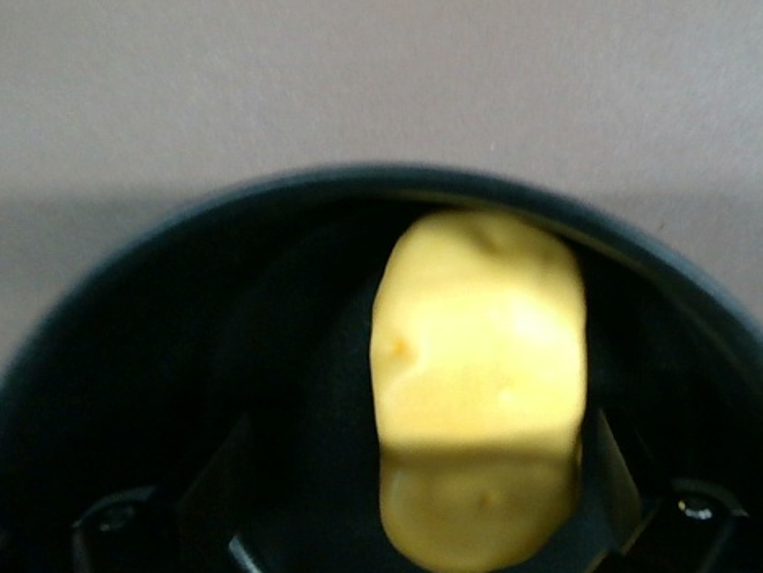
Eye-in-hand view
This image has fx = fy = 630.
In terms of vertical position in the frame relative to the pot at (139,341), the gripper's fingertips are further down.
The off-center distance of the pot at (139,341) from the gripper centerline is 3 inches left.
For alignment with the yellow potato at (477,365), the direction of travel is right.
